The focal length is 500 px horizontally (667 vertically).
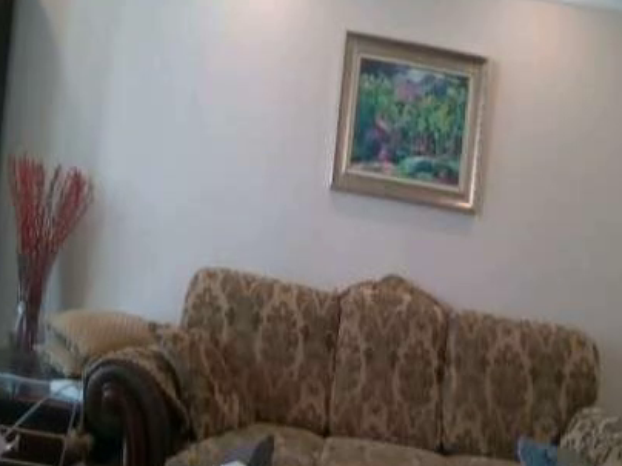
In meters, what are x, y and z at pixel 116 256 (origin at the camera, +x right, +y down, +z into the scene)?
(-1.049, 0.101, 2.855)

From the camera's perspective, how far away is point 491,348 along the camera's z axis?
7.667 feet

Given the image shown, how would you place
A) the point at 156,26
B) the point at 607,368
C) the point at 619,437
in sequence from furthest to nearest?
the point at 156,26 → the point at 607,368 → the point at 619,437

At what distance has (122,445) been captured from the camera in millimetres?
1876

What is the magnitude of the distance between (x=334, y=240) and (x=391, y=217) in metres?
0.330

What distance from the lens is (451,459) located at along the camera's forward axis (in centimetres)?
216.4

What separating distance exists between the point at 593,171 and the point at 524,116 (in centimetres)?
45.7

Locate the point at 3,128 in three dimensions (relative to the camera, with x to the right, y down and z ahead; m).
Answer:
(-1.670, -0.421, 2.972)

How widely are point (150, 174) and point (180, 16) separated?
2.258 ft

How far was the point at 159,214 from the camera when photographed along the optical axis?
2862 mm

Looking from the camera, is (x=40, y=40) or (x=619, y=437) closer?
(x=619, y=437)

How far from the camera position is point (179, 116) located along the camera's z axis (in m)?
2.908

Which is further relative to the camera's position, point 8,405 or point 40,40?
point 40,40

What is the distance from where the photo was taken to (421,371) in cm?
235.7

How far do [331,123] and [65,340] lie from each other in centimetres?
154.4

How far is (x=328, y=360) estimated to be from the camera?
2.405 meters

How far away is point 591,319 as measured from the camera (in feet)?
8.539

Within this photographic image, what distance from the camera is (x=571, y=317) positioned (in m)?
2.606

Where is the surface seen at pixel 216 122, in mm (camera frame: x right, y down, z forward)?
(-511, -455, 2889)

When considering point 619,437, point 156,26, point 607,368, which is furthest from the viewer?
point 156,26

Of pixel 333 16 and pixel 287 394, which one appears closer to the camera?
pixel 287 394

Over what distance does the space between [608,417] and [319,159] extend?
174.3cm

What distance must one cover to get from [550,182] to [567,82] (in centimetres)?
44.2
